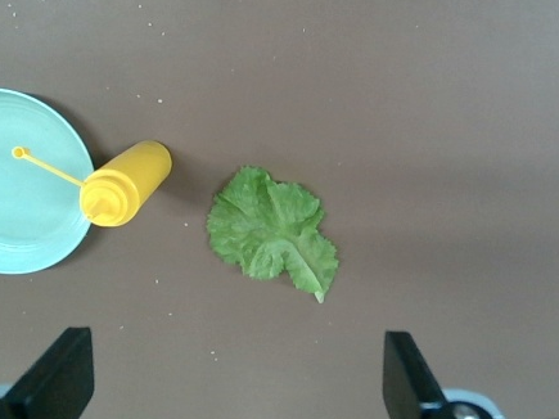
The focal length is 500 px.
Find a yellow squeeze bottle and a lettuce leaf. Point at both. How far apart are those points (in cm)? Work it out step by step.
Yellow squeeze bottle: pixel (116, 190), depth ≈ 38.3 cm
Lettuce leaf: pixel (262, 222), depth ≈ 53.3 cm
Difference across the image ≈ 11.7 cm
Depth difference = 53.3 - 38.3 = 15.0 cm
Straight-line distance = sqrt(difference across the image^2 + depth difference^2) = sqrt(11.7^2 + 15.0^2) = 19.0 cm
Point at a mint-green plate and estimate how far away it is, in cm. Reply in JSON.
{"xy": [5, 216], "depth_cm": 53.9}
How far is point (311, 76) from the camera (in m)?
0.509
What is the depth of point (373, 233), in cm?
54.3
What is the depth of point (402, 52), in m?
0.502
